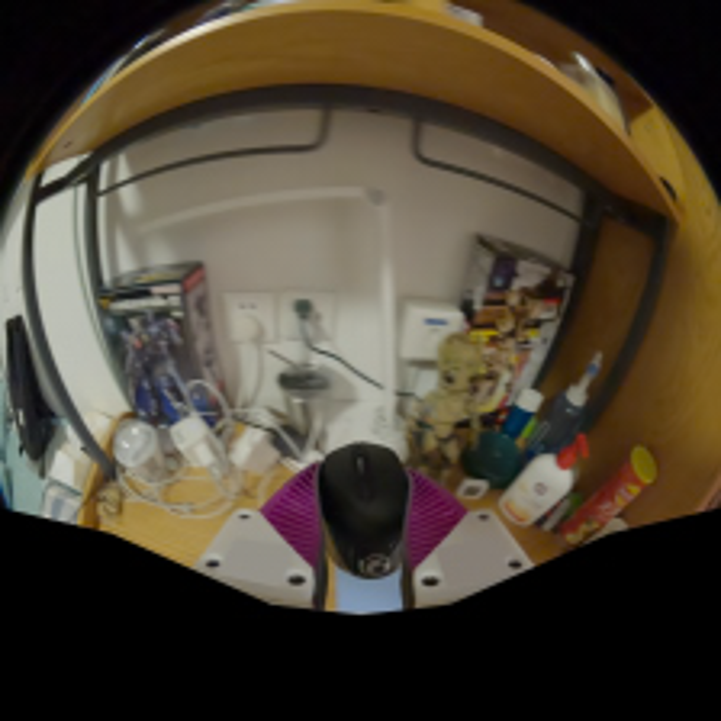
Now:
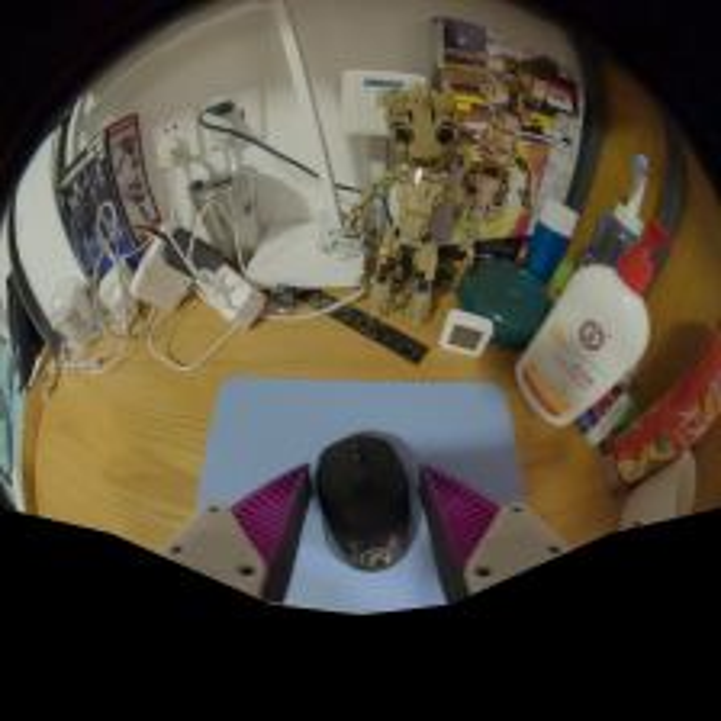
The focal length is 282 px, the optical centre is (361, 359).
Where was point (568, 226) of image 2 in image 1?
[534, 405]
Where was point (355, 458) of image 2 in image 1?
moved
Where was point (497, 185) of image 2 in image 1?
[491, 383]
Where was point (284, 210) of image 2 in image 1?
[338, 393]
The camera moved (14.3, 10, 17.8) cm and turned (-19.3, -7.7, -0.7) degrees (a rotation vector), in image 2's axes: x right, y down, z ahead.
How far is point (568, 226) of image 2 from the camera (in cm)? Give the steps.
Match in image 1: (534, 405)
Lens distortion: too large to triangulate
Estimated depth ~ 22.8 cm
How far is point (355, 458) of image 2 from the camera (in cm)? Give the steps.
Match in image 1: it moved, so can't triangulate
Estimated depth ~ 16.8 cm
